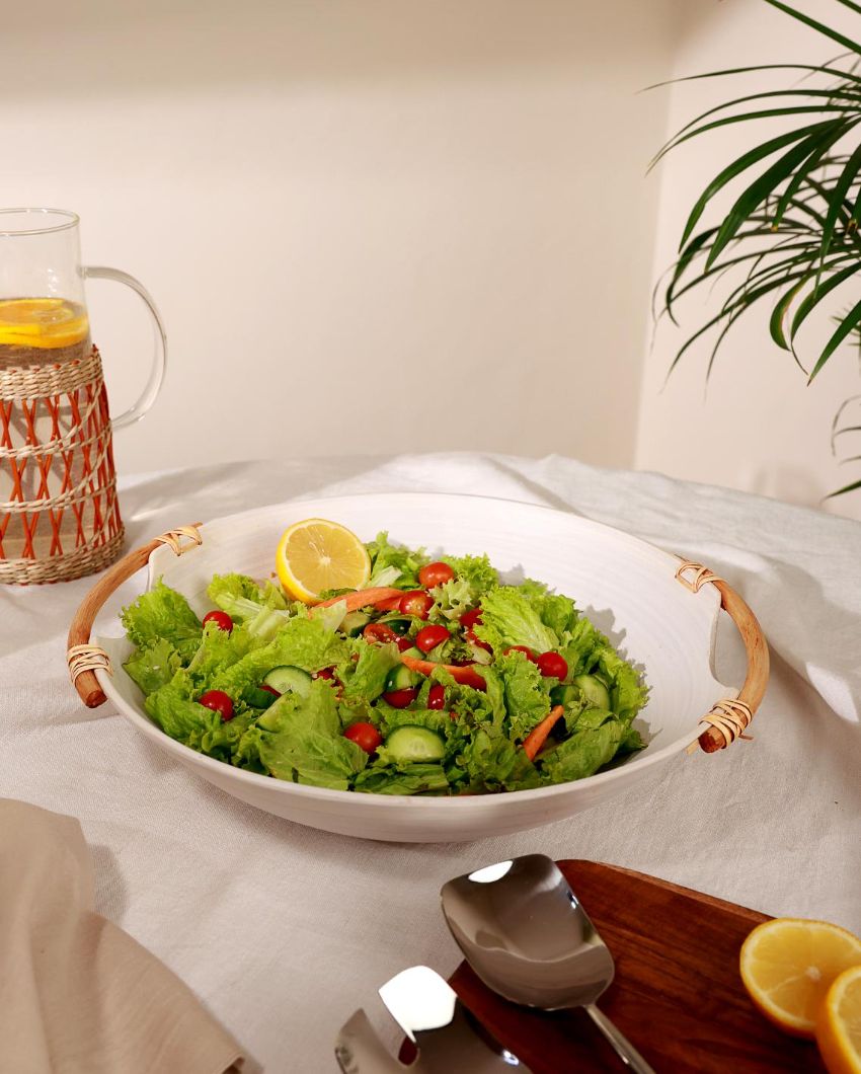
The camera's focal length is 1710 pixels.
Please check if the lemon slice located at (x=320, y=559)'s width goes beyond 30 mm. yes
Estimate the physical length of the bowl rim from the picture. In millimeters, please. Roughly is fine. 321 mm
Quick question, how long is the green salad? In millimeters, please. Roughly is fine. 302 mm
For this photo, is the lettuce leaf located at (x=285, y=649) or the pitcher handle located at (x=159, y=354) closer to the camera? the lettuce leaf
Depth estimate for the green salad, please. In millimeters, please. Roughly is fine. 1001 mm
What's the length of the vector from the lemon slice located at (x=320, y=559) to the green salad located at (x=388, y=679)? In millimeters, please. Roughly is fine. 154 mm
